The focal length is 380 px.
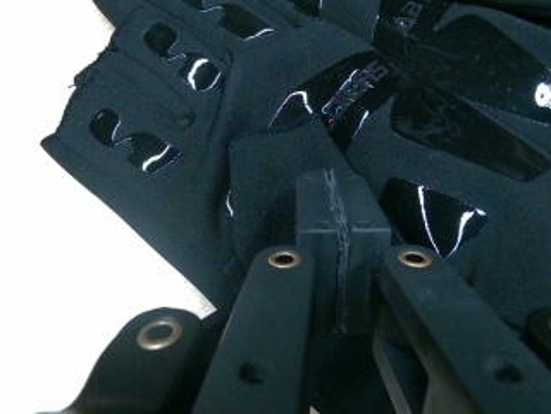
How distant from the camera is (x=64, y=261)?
129 mm

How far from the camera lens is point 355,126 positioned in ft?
0.385

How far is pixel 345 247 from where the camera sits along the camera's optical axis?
81 mm

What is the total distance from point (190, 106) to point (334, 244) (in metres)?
0.075

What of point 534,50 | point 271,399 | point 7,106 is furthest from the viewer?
point 7,106

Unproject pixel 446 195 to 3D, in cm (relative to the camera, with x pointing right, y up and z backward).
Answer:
(4.9, 0.3, -10.4)

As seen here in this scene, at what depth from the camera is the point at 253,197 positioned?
104 millimetres

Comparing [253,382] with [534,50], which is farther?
[534,50]

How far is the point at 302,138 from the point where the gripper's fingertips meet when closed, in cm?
2.6

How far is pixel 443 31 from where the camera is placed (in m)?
0.134

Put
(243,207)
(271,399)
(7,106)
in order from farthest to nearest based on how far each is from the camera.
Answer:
(7,106), (243,207), (271,399)

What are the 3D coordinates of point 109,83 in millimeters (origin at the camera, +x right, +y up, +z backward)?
(-59, 44, -137)

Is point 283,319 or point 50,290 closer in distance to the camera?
point 283,319

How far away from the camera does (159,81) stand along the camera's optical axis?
13.4 centimetres

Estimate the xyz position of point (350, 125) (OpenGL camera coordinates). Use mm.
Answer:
(24, 26, -118)

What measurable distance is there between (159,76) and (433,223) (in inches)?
4.11

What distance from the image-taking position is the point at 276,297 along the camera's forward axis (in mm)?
67

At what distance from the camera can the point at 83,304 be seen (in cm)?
12.4

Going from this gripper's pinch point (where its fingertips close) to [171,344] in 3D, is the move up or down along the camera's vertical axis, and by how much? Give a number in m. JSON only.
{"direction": "down", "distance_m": 0.019}

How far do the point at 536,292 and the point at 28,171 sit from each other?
0.167m

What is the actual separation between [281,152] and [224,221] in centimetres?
2.7

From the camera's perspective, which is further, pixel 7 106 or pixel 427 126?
pixel 7 106

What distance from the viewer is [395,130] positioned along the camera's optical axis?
115 millimetres

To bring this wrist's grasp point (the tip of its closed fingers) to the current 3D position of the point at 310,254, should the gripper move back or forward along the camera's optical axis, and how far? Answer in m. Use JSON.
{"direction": "back", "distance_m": 0.034}

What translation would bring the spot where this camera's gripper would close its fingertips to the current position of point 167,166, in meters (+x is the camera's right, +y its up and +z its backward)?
(-0.051, 0.015, -0.008)

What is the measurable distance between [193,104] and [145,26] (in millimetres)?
47
